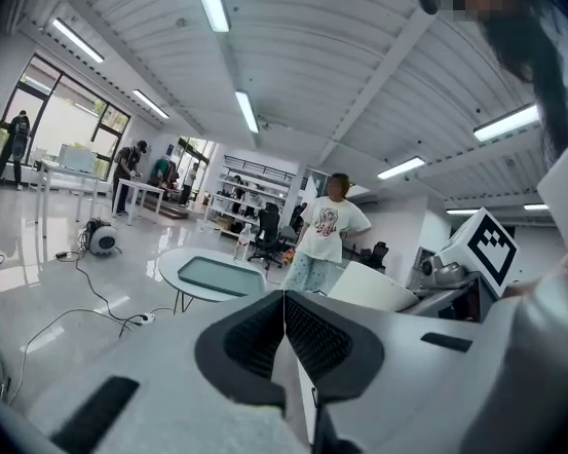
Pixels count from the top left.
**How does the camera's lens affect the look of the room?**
The wide-angle lens makes the room look curved and distorted.

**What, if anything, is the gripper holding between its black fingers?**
The gripper doesn't appear to be holding anything.

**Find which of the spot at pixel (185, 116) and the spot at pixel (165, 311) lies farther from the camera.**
spot at pixel (185, 116)

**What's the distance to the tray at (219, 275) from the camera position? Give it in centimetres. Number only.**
61

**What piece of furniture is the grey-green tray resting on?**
A white round-edged table

